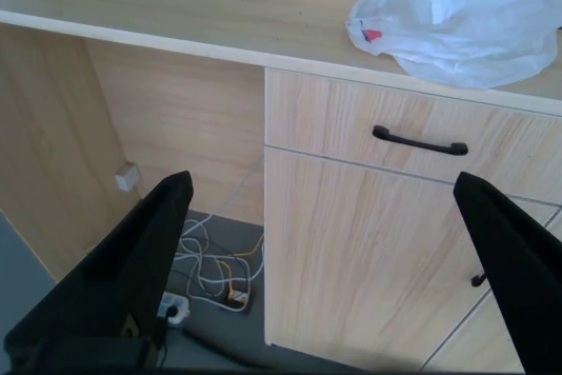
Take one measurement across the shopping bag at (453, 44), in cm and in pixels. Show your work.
Physical size ~ 25.7 cm
Opposite edges: (354, 44), (557, 44)
Size in the image = 557 - 354 = 203 px
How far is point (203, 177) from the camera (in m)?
1.26
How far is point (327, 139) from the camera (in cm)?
49.6
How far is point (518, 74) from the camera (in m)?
0.41
